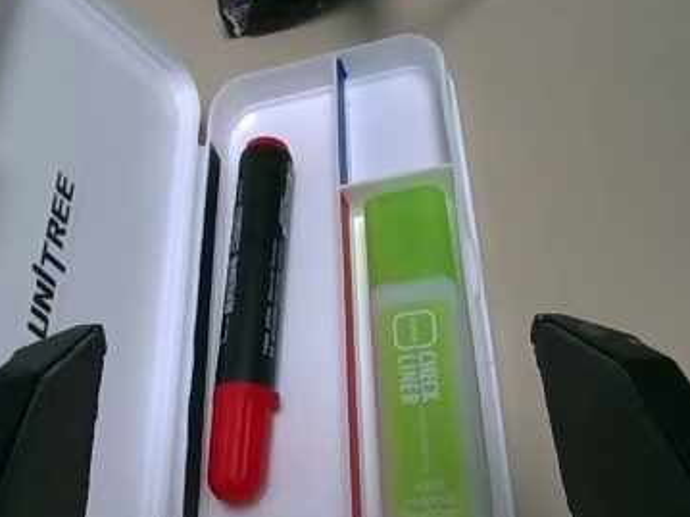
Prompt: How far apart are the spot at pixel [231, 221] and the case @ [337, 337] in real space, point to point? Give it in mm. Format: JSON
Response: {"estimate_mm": 53}

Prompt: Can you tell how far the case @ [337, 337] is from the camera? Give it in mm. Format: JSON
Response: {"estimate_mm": 223}

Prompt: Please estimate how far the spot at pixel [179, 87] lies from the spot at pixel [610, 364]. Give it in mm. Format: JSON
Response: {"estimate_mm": 209}

